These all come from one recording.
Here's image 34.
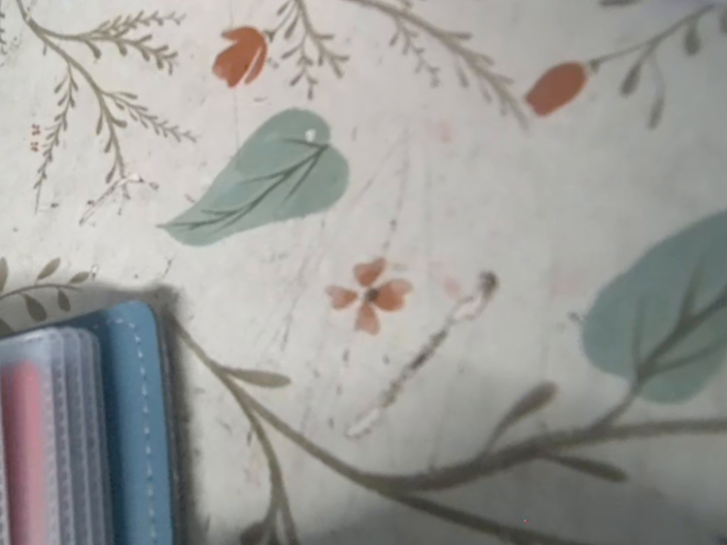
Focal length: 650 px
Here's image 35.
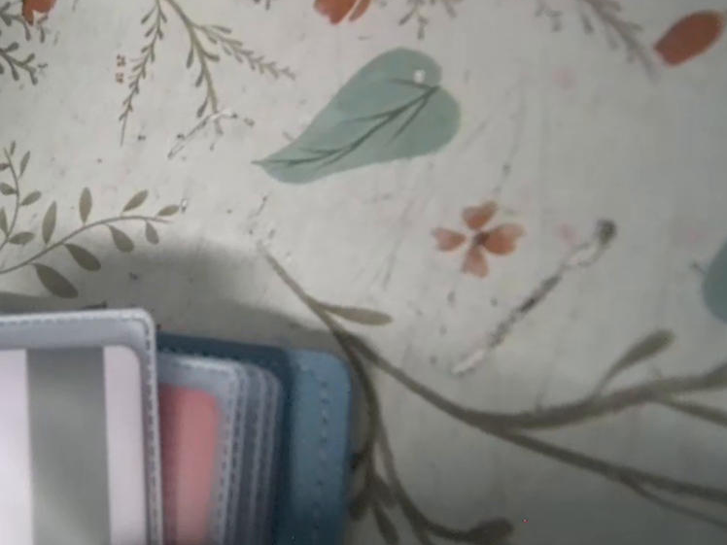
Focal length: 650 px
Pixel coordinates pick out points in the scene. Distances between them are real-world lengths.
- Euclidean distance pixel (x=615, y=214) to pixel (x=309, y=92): 5.2cm
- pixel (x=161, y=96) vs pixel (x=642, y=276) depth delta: 2.6cm
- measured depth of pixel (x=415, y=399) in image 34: 9.8cm
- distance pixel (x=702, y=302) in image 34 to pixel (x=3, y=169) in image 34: 12.5cm
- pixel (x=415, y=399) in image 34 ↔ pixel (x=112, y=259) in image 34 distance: 5.9cm
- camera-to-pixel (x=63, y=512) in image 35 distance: 9.0cm
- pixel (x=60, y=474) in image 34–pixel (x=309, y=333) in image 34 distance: 4.3cm
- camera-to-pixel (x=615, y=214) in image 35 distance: 10.5cm
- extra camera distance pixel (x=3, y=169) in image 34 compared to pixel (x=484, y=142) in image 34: 2.4cm
